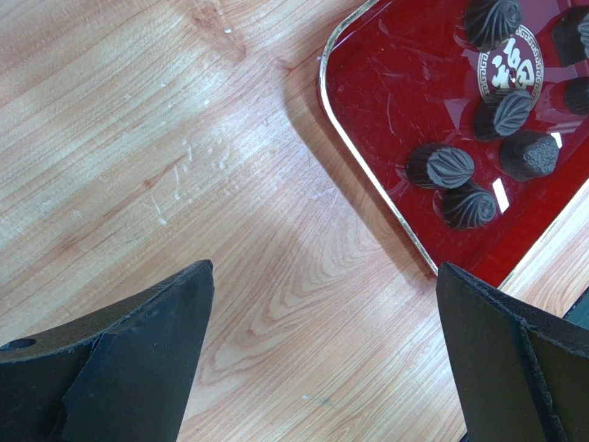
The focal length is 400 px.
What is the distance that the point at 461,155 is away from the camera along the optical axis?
0.199 m

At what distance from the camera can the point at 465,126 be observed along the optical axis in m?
0.216

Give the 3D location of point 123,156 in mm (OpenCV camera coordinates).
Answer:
(-66, -25, 159)

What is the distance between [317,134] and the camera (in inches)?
7.37

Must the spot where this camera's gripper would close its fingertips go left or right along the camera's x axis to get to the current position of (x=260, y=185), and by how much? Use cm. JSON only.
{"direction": "left", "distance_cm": 2.6}

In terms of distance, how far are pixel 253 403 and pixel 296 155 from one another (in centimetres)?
12.1

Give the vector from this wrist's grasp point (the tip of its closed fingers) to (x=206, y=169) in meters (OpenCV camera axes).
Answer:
(-0.048, -0.042, 0.023)

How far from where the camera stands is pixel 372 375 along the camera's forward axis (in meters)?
0.221

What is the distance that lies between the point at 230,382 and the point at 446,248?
137 millimetres

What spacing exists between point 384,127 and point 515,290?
0.152 m

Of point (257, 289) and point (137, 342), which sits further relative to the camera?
point (257, 289)

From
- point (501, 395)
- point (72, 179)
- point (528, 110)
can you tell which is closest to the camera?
point (501, 395)

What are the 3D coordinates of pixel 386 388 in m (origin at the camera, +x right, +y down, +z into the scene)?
(0.054, 0.098, 0.227)

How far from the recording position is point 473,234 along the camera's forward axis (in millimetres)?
230

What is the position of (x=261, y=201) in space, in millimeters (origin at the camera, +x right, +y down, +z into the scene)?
(-15, -9, 182)

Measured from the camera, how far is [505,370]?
88 mm

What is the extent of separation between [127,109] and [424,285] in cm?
17.4

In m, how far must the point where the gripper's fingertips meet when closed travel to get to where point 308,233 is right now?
0.047

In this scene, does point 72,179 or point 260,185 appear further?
point 260,185

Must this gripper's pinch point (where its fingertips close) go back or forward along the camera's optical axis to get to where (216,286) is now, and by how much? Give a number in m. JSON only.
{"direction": "forward", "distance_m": 0.032}

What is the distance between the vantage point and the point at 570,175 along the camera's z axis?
243mm

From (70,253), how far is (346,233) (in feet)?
0.394

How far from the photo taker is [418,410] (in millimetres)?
239

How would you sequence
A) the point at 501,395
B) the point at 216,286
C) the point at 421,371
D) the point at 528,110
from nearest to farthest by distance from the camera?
the point at 501,395 → the point at 216,286 → the point at 528,110 → the point at 421,371

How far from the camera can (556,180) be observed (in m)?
0.244

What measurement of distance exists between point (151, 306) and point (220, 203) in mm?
80

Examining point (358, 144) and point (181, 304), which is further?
point (358, 144)
